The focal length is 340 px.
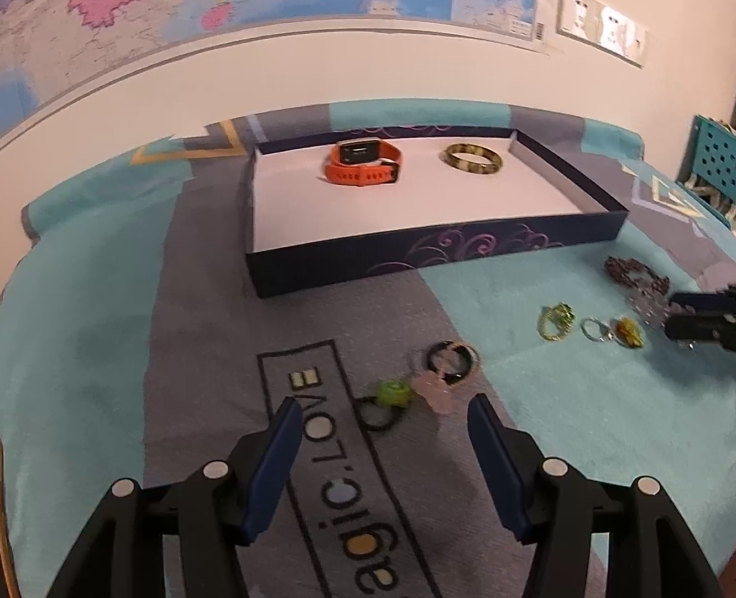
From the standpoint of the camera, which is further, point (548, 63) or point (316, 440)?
point (548, 63)

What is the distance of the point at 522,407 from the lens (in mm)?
141

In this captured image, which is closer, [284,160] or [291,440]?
[291,440]

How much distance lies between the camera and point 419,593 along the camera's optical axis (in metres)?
0.087

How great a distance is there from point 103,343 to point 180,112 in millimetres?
286

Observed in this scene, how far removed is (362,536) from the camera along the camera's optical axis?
0.104m

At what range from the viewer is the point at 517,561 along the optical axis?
0.092m

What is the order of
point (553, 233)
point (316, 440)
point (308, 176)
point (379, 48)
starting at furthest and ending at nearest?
point (379, 48) > point (308, 176) > point (553, 233) > point (316, 440)

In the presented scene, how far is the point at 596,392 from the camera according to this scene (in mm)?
143

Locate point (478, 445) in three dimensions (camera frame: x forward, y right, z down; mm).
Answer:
(93, 33, 44)

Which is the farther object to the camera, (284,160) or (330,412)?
(284,160)

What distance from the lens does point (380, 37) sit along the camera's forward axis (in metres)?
0.315

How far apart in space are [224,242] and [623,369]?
10.80 inches

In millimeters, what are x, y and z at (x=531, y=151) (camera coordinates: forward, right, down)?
(329, 182, -170)

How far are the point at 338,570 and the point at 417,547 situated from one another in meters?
0.031

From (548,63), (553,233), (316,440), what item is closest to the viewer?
(316,440)

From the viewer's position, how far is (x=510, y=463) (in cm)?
7.0

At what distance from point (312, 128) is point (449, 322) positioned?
0.965 feet

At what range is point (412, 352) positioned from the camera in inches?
6.52

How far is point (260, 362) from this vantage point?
16.0 cm

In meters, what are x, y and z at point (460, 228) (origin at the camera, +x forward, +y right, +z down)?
(0.192, 0.054, -0.042)

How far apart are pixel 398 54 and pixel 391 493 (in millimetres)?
434

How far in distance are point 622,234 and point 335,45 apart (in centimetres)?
36.6
